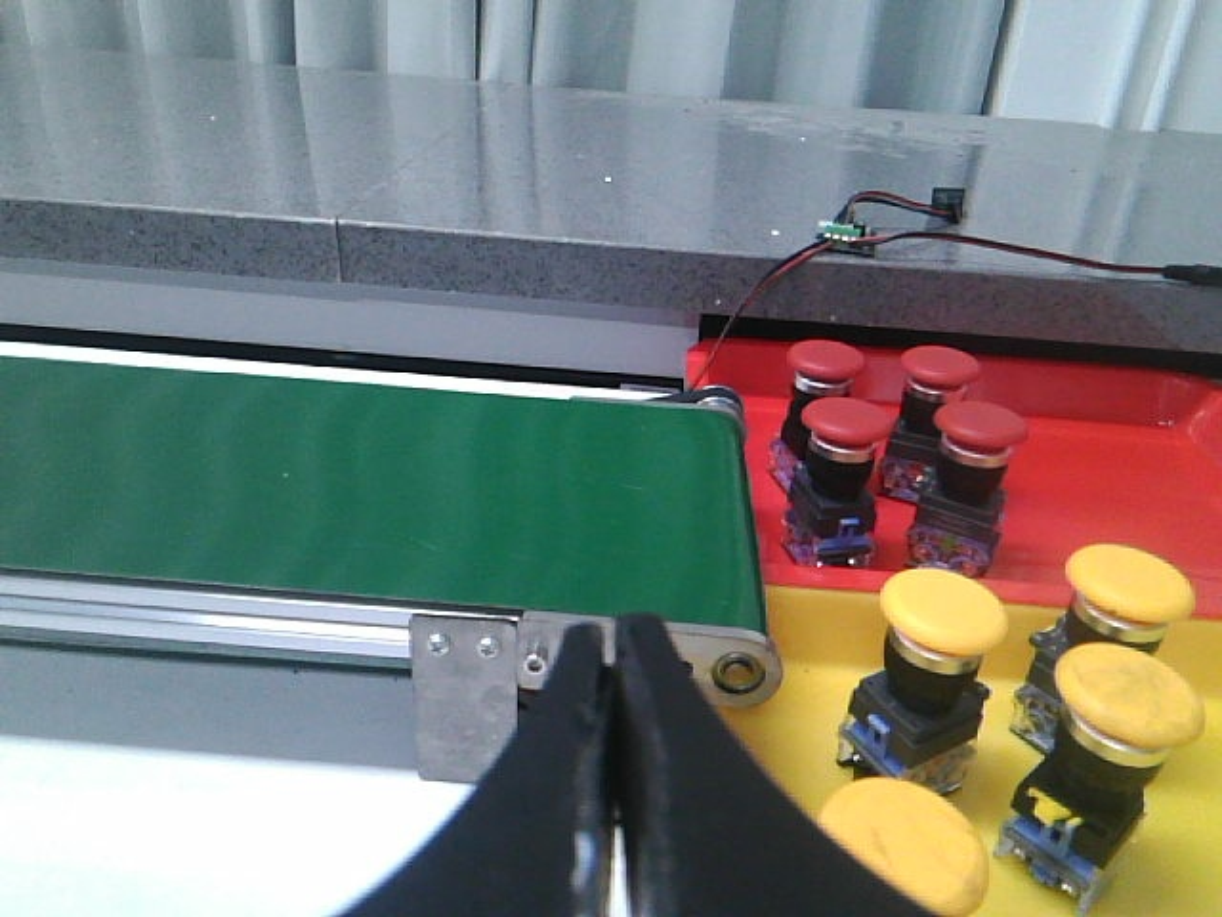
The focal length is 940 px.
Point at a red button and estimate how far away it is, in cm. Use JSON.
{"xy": [842, 421], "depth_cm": 39.7}
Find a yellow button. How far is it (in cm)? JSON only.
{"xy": [898, 826], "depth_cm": 21.8}
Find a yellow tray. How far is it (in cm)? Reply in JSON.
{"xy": [825, 631], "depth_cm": 37.5}
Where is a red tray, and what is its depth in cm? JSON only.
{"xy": [1117, 463], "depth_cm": 54.1}
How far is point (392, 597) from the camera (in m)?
0.294
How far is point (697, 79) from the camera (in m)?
1.147
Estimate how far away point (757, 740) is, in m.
0.342
